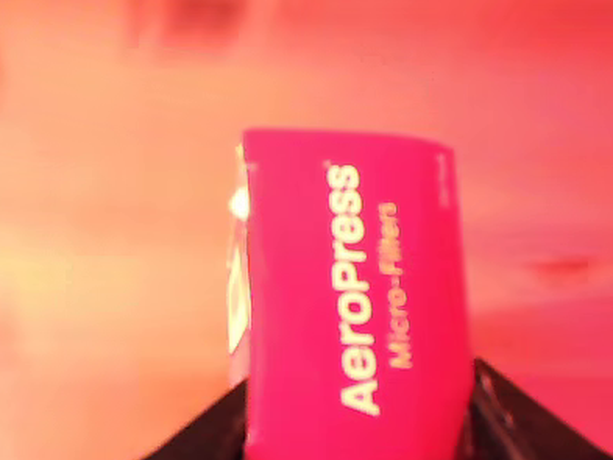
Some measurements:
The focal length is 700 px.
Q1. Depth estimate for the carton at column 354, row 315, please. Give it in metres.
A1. The camera is 0.111m from the carton at column 354, row 315.

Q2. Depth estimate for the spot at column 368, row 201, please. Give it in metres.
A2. The camera is 0.119m from the spot at column 368, row 201.

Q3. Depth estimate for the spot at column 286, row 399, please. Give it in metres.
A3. The camera is 0.104m from the spot at column 286, row 399.

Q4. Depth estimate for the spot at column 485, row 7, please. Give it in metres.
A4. The camera is 0.318m from the spot at column 485, row 7.

